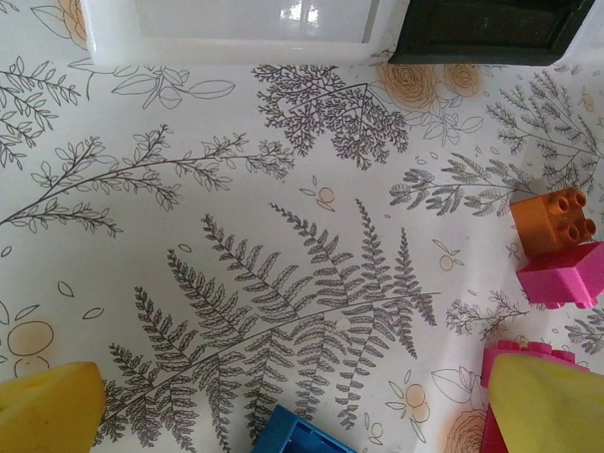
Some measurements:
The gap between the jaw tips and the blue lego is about 2.2 inches.
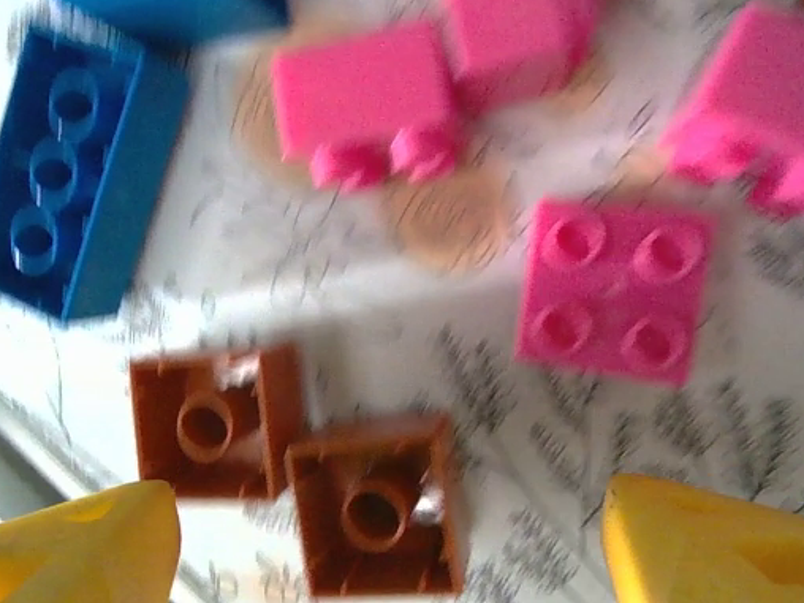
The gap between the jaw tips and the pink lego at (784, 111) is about 3.4 inches.
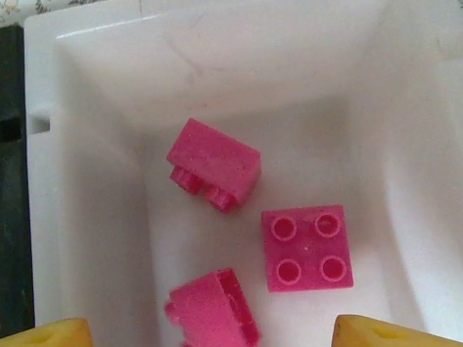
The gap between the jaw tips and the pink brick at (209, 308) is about 1.7 inches.
